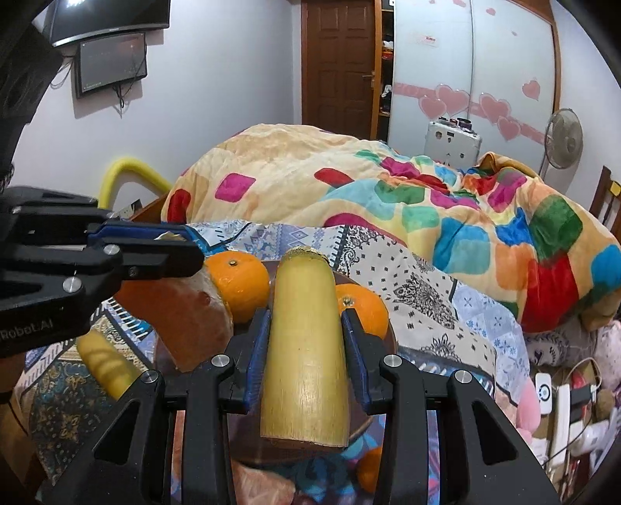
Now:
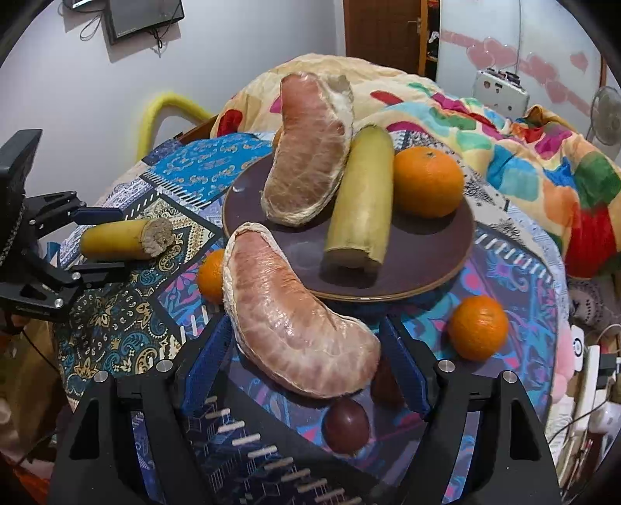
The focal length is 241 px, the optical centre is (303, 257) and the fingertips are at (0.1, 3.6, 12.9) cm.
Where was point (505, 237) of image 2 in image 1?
[437, 355]
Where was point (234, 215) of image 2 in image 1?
[163, 358]
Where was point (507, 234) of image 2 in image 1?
[439, 355]
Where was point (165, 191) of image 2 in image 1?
[109, 307]
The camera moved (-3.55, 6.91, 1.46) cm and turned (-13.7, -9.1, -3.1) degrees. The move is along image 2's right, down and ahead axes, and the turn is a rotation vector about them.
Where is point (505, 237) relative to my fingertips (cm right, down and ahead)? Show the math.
In image 1: (437, 355)
Lens distortion: too large to triangulate
Estimated depth ≈ 14.9 cm
Right of the camera ≈ 17.0 cm
Down from the camera ≈ -1.7 cm
Offset = (right, down, depth) - fingertips = (17.0, -1.7, 14.9) - (0.1, 3.6, 12.9) = (16.9, -5.3, 2.0) cm
Would closing now pinch that exact spot? no
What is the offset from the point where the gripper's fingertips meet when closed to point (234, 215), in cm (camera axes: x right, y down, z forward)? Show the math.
In image 1: (163, 358)
Lens distortion: too large to triangulate
Estimated depth ≈ 16.7 cm
Right of the camera = (x - centre x) × depth / focal length = (234 - 303) × 16.7 / 241 = -4.8 cm
Down from the camera = (y - centre y) × depth / focal length = (215 - 257) × 16.7 / 241 = -2.9 cm
Offset = (right, down, depth) - fingertips = (-4.8, -2.9, 16.7) - (0.1, 3.6, 12.9) = (-4.9, -6.5, 3.8) cm
Would closing now pinch that exact spot? no
